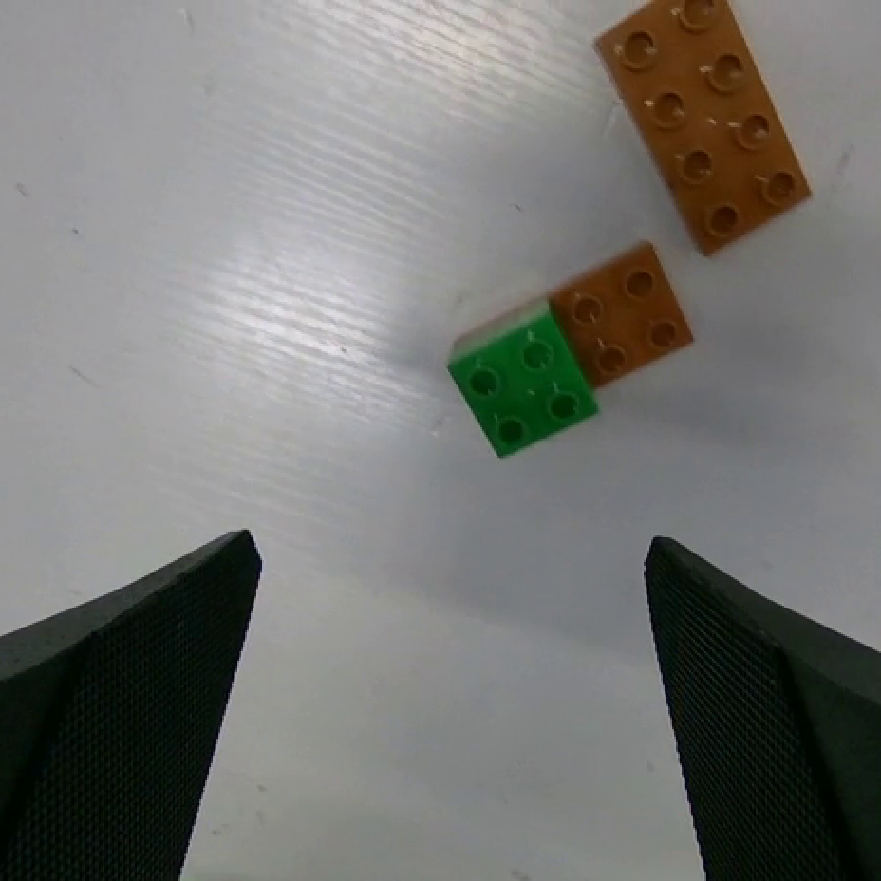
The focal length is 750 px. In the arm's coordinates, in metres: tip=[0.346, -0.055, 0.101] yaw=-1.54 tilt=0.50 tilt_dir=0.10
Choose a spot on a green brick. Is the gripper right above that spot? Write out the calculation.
Green brick: at (515, 371)
Going straight down, the gripper lands at: (474, 408)
Error right in the image ≈ 0.013 m
Error up in the image ≈ 0.020 m
Image right, in the arm's axes = (cos(yaw), sin(yaw)) = (cos(-1.54), sin(-1.54)) = (0.031, -1.000)
Image up, in the arm's axes = (-sin(yaw), cos(yaw)) = (1.000, 0.031)
Move = error right · image right + error up · image up = 0.013 · (0.031, -1.000) + 0.020 · (1.000, 0.031) = (0.020, -0.012) m
Target = tip + move = (0.346, -0.055) + (0.020, -0.012) = (0.366, -0.067) m
Distance to move = √(0.020² + (-0.012)²) = 0.023 m
Lined up (within 0.02 m)? 0.023 ≥ 0.02, so no
